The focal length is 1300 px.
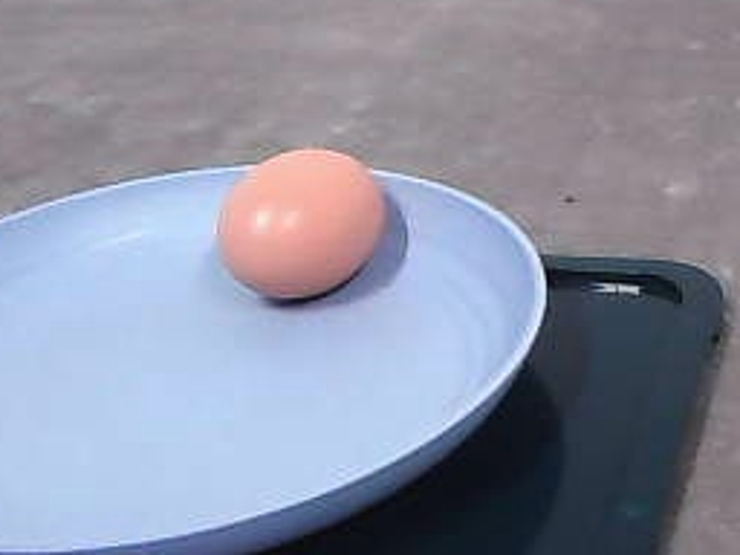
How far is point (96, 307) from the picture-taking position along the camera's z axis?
42.7cm

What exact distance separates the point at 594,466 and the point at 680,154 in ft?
0.659

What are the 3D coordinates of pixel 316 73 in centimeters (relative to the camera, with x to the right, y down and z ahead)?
(-2.3, -9.3, 62.1)

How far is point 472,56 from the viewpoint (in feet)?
2.020

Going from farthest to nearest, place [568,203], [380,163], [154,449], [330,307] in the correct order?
1. [380,163]
2. [568,203]
3. [330,307]
4. [154,449]

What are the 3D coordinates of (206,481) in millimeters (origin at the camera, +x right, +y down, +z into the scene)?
(-41, 53, 344)

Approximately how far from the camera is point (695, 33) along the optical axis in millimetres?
608

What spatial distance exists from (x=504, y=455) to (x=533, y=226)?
0.456 ft

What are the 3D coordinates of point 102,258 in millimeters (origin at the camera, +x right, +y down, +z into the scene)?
(-85, -5, 443)

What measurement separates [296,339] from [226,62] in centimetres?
28.0

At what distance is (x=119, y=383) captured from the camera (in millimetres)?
392

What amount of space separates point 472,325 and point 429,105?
0.687 ft

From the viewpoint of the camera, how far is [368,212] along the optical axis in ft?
1.342

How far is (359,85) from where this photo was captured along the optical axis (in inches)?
23.72

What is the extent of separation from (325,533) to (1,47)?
1.486 feet

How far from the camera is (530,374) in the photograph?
37.1cm

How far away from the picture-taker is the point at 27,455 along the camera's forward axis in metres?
0.365

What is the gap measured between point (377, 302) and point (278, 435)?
2.75 inches

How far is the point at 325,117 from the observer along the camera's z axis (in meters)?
0.573

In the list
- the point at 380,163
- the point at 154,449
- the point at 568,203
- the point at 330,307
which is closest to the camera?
the point at 154,449

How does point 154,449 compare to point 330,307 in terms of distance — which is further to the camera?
point 330,307
